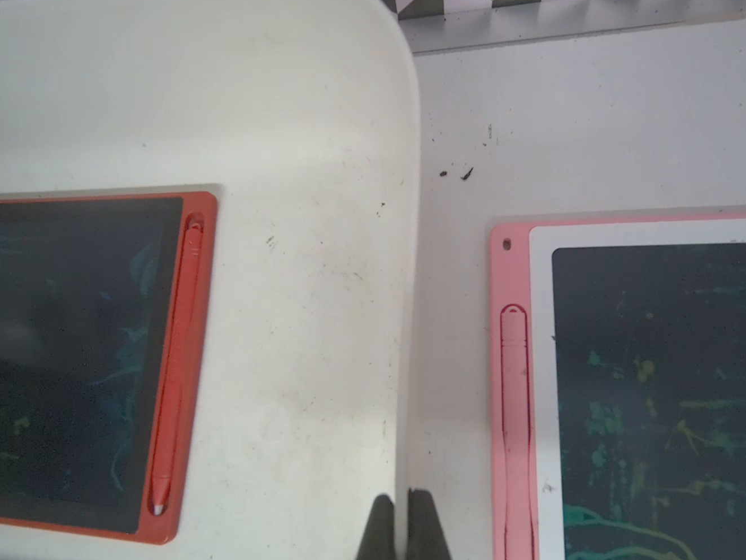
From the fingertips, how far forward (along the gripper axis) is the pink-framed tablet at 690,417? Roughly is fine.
roughly 5 centimeters
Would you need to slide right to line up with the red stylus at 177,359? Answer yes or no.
no
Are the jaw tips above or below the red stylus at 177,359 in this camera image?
below
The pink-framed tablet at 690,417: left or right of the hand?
right
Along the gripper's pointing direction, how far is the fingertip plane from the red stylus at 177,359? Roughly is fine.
roughly 7 centimeters
